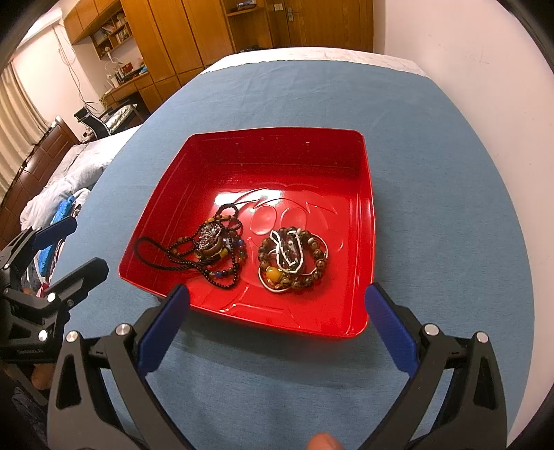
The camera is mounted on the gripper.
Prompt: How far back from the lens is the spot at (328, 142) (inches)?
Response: 10.1 inches

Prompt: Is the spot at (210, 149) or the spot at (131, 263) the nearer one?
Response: The spot at (131, 263)

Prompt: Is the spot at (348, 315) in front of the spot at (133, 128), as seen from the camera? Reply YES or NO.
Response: YES

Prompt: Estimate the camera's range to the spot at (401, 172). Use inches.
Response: 11.0 inches

